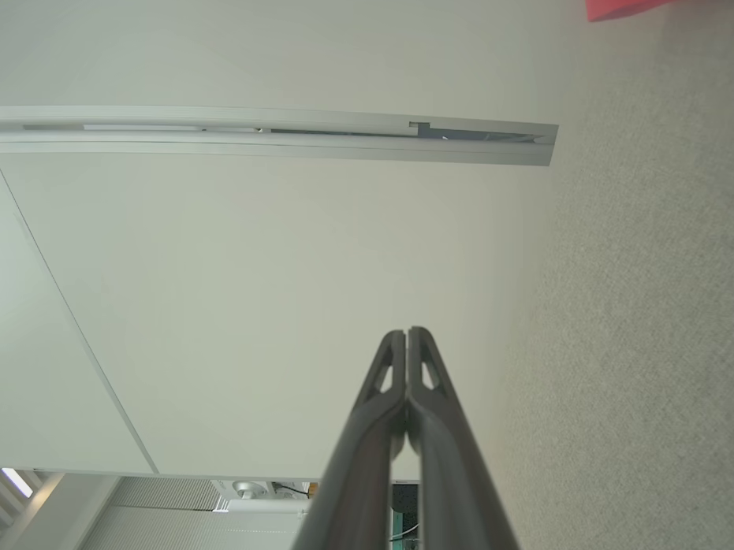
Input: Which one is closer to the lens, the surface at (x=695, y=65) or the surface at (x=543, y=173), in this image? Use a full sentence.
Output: In this photo, of the surface at (x=695, y=65) and the surface at (x=543, y=173), the one closer to the camera is the surface at (x=695, y=65).
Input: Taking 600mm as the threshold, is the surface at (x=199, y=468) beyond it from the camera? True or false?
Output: true
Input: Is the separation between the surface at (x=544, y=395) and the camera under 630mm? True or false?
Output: true
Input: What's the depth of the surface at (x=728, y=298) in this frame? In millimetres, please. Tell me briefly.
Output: Measured from the camera, the surface at (x=728, y=298) is 144mm away.
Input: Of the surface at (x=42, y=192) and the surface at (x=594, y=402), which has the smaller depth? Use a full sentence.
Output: Looking at the surface at (x=42, y=192) and the surface at (x=594, y=402), what sits nearer the lens is the surface at (x=594, y=402).
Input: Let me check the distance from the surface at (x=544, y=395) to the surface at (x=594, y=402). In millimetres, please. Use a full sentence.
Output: The real-world distance between the surface at (x=544, y=395) and the surface at (x=594, y=402) is approximately 88mm.
